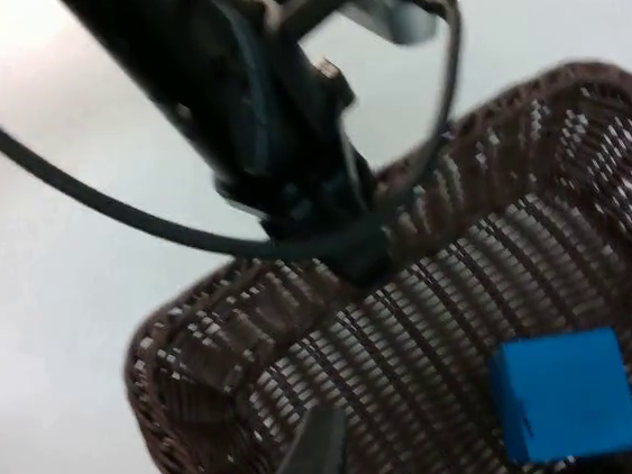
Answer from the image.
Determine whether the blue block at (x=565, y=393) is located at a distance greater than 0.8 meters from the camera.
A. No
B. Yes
A.
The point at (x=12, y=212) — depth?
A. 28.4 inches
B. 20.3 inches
B.
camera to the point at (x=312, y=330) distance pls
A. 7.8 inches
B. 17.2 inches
B.
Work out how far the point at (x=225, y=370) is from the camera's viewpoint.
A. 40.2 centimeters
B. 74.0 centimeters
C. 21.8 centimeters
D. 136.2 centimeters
A.
